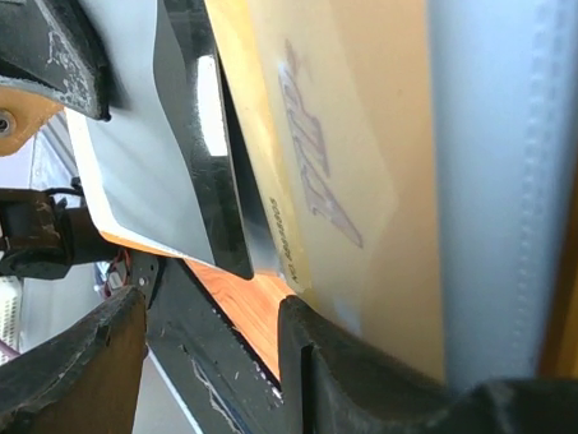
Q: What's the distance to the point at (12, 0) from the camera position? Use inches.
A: 5.3 inches
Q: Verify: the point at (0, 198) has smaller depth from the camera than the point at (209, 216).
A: no
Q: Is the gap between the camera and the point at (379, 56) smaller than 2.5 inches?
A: no
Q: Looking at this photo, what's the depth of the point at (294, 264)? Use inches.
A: 5.0 inches
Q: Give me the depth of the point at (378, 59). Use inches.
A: 3.2 inches
